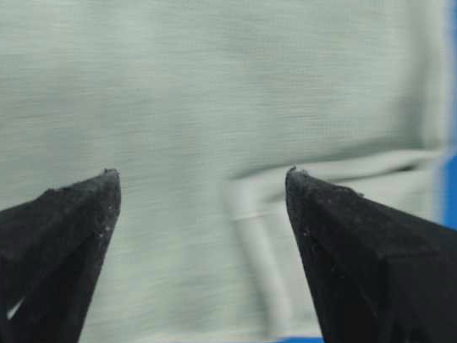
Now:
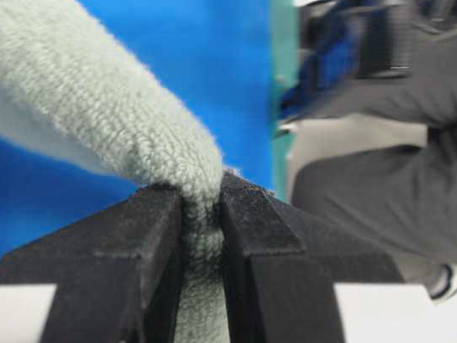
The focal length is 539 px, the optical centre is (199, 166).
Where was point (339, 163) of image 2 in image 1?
out of view
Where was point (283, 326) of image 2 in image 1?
on the gripper
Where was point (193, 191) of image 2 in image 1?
moved
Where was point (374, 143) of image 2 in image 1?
out of view
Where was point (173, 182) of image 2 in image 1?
moved
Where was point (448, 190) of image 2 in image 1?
out of view
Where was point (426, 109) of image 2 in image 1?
out of view
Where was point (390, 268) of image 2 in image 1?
on the gripper
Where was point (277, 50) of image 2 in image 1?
out of view
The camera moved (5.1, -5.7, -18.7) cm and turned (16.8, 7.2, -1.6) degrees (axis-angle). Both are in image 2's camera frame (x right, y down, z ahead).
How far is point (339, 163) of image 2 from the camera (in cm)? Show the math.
Same point in image 1: out of view, so can't triangulate
Depth ≈ 92.0 cm
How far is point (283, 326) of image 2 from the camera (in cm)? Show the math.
Same point in image 1: it moves with the camera, so can't triangulate
Depth ≈ 7.9 cm
